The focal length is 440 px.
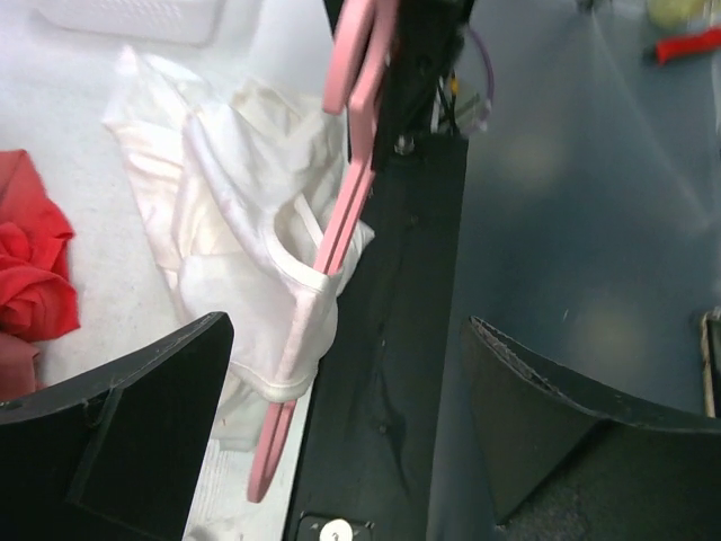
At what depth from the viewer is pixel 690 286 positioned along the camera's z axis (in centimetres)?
55.6

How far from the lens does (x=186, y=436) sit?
4.44 inches

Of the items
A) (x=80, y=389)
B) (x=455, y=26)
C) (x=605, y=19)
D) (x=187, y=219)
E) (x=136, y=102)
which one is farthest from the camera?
(x=605, y=19)

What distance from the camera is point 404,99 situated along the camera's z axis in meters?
0.228

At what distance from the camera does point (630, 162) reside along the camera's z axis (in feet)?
1.985

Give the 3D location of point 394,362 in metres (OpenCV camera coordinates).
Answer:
(0.039, 0.093, 0.477)

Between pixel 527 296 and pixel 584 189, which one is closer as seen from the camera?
pixel 527 296

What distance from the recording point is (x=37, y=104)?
515 mm

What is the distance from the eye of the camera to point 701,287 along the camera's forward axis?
55.8 centimetres

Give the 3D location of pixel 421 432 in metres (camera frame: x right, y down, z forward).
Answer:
(0.066, 0.162, 0.459)

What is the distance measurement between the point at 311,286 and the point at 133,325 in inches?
12.00

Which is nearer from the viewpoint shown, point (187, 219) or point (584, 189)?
point (187, 219)

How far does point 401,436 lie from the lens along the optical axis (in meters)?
0.455

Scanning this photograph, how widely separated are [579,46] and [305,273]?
0.652 m

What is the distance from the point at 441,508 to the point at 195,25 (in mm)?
605

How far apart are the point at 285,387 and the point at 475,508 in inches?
12.08

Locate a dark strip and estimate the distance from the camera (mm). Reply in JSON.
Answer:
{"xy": [394, 372], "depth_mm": 474}

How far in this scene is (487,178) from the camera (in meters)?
0.566
